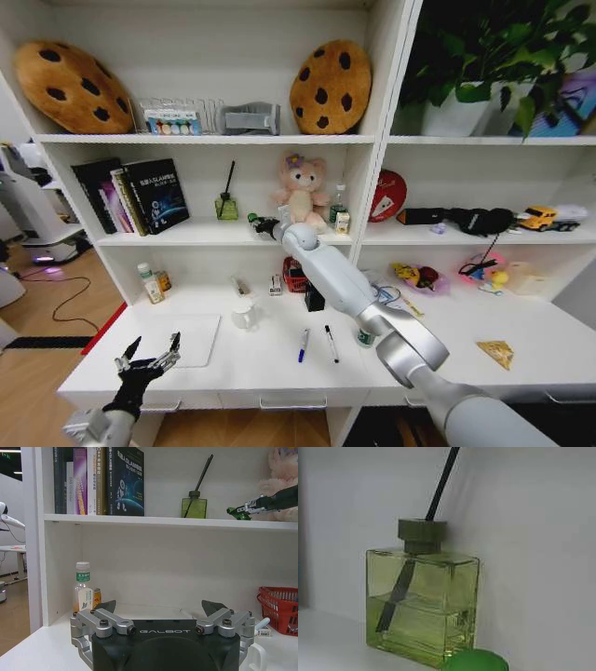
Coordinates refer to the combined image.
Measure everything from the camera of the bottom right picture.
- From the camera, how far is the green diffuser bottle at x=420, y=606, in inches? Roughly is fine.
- 13 in
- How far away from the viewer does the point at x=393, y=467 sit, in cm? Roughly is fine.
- 40 cm
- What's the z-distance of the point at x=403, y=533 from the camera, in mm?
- 344 mm
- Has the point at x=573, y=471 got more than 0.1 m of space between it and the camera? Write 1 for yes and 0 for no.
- 1
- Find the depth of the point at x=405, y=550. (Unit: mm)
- 352 mm
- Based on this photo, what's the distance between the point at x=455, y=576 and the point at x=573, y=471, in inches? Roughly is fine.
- 5 in
